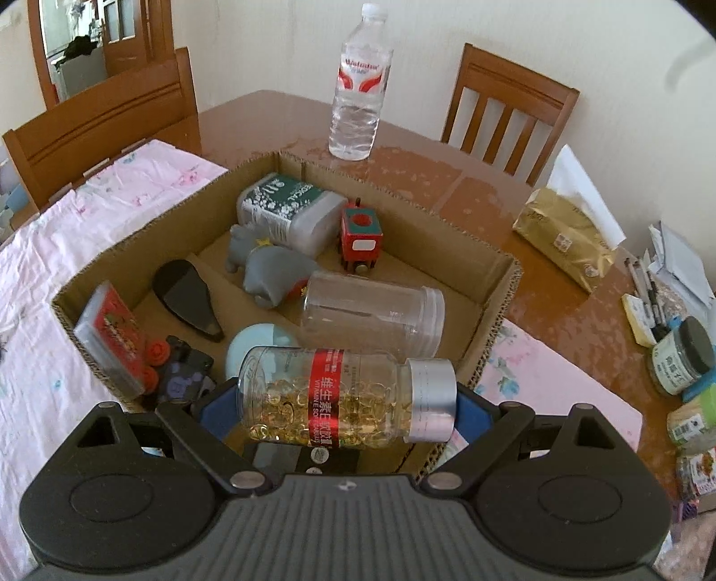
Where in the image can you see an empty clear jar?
(371, 314)

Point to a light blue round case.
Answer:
[245,341]

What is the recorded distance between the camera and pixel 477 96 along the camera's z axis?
849 millimetres

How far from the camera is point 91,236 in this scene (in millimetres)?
297

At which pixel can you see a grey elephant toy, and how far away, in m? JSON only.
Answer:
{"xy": [269, 272], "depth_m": 0.224}

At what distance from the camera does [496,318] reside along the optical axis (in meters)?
0.197

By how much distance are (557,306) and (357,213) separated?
236 mm

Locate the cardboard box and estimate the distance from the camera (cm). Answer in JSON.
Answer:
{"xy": [496, 277], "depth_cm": 25.4}

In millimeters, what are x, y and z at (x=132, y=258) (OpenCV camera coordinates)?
(-167, -38, 217)

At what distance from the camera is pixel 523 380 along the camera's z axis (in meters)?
0.253

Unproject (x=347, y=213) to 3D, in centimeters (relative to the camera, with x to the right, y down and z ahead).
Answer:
(0.0, -7.5, 26.0)

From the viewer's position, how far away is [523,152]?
2.882 feet

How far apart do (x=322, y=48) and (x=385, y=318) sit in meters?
1.320

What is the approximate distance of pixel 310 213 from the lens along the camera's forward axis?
0.261m

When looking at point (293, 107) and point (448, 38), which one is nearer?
point (293, 107)

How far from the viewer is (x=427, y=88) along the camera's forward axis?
95.7cm

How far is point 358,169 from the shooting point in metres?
0.415

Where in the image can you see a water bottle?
(358, 85)

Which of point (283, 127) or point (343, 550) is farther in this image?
point (283, 127)

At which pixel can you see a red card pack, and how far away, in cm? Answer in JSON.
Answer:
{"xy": [114, 338], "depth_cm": 15.4}

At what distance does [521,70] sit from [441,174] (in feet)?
2.342

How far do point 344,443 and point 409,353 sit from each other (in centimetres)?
10.3

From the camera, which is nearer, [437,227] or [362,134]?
[437,227]
